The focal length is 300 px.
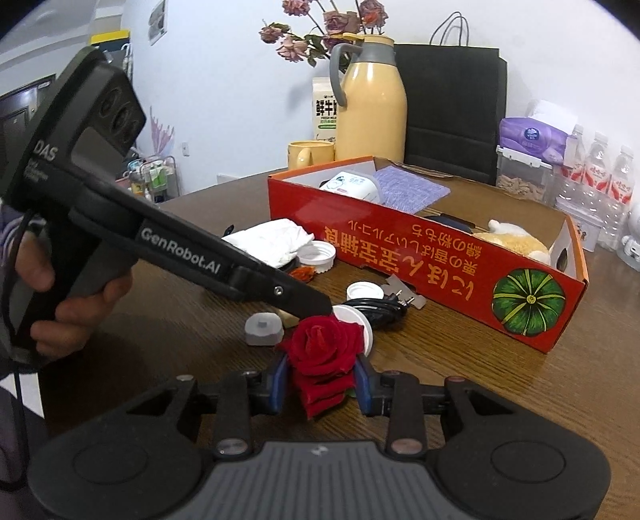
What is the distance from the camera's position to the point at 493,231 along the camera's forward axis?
11.56 inches

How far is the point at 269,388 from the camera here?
3.77 inches

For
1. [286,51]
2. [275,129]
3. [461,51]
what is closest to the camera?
[461,51]

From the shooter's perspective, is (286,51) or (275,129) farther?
(275,129)

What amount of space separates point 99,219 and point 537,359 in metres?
0.28

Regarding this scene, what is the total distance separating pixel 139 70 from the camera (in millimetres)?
1567

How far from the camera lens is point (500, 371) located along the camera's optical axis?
0.18 m

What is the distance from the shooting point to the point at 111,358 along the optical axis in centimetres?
18.5

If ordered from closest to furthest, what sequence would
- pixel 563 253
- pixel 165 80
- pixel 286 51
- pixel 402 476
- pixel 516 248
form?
pixel 402 476, pixel 516 248, pixel 563 253, pixel 286 51, pixel 165 80

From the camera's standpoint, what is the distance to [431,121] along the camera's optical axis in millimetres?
517

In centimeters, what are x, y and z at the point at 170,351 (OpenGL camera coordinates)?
(-11.2, -4.6, -19.7)

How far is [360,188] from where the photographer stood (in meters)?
0.30

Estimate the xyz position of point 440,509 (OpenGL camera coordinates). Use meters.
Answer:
(0.020, -0.038, -0.037)

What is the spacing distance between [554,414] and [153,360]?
28.7cm

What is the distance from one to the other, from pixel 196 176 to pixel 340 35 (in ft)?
4.25

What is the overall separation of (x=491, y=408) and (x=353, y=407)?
4.05 inches

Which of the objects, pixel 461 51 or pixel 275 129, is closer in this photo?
pixel 461 51

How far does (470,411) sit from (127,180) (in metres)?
2.24

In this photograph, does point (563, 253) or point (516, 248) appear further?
point (563, 253)

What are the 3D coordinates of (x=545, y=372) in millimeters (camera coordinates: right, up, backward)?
(171, -64, -174)

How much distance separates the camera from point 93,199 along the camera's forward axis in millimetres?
76

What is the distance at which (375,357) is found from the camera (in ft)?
0.64

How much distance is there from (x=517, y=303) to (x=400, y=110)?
441 mm
